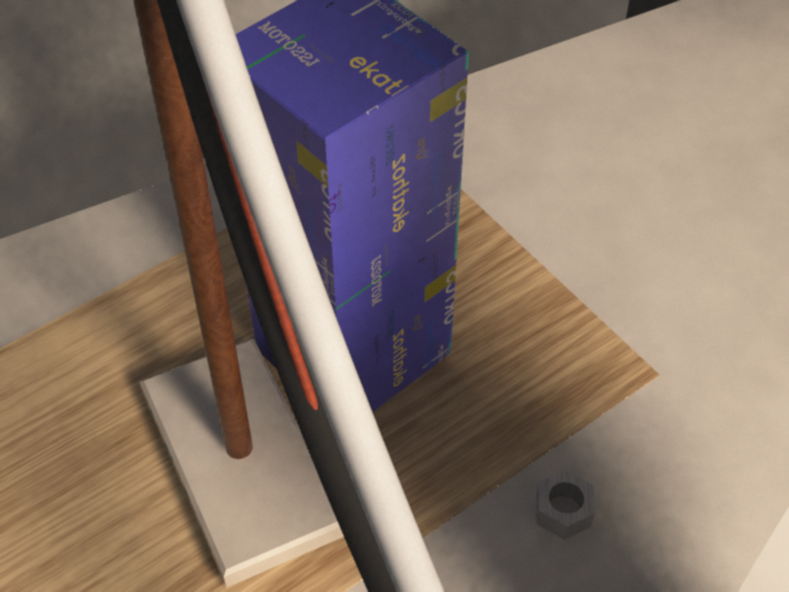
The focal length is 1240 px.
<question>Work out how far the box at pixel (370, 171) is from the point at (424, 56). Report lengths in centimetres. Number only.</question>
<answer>5</answer>
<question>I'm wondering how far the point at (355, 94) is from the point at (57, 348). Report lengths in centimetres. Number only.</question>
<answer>26</answer>
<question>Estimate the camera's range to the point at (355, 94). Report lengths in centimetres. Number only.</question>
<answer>47</answer>
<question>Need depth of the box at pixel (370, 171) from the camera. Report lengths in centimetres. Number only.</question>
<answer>49</answer>
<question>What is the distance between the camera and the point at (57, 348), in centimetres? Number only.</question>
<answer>65</answer>
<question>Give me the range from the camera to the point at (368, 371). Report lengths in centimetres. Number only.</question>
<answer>59</answer>
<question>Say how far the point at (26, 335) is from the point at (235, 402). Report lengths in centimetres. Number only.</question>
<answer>16</answer>
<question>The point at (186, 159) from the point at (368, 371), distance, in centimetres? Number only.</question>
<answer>19</answer>
